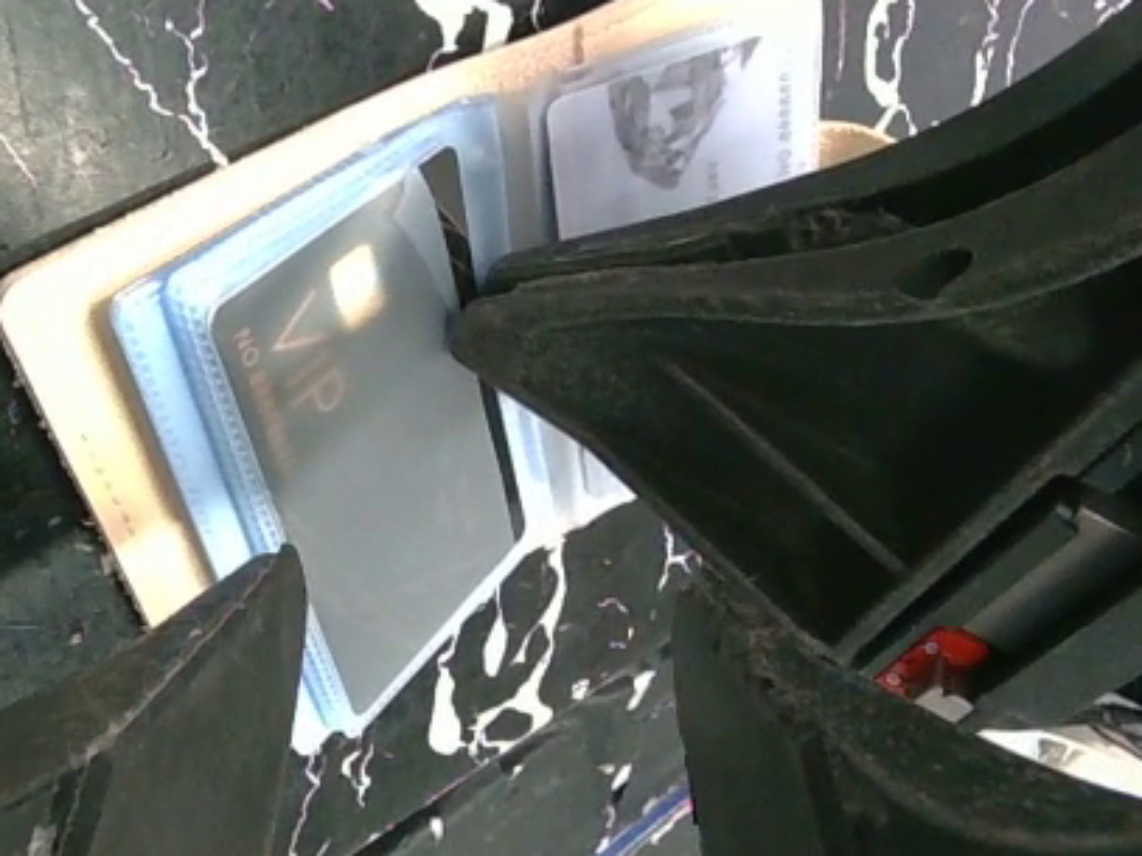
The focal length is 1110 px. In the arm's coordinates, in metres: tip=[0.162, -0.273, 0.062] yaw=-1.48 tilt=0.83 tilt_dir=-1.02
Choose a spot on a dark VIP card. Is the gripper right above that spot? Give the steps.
Dark VIP card: pixel (377, 433)
Going straight down, the gripper lands at: (314, 479)
Offset right in the image ≈ 0.013 m
Offset up in the image ≈ 0.003 m
Image right, in the arm's axes = (cos(yaw), sin(yaw)) = (cos(-1.48), sin(-1.48)) = (0.091, -0.996)
Image up, in the arm's axes = (-sin(yaw), cos(yaw)) = (0.996, 0.091)
Move = offset right × image right + offset up × image up = 0.013 × (0.091, -0.996) + 0.003 × (0.996, 0.091) = (0.004, -0.013) m
Target = tip + move = (0.162, -0.273) + (0.004, -0.013) = (0.166, -0.286) m
Length of the move = √(0.004² + (-0.013)²) = 0.014 m
Lined up (within 0.02 m)? 0.014 < 0.02, so yes
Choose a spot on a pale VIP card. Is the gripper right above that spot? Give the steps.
Pale VIP card: pixel (680, 133)
Going straight down, the gripper lands at: (314, 479)
Offset right in the image ≈ 0.081 m
Offset up in the image ≈ 0.041 m
Image right, in the arm's axes = (cos(yaw), sin(yaw)) = (cos(-1.48), sin(-1.48)) = (0.091, -0.996)
Image up, in the arm's axes = (-sin(yaw), cos(yaw)) = (0.996, 0.091)
Move = offset right × image right + offset up × image up = 0.081 × (0.091, -0.996) + 0.041 × (0.996, 0.091) = (0.048, -0.077) m
Target = tip + move = (0.162, -0.273) + (0.048, -0.077) = (0.210, -0.350) m
Length of the move = √(0.048² + (-0.077)²) = 0.091 m
Lined up (within 0.02 m)? 0.091 ≥ 0.02, so no
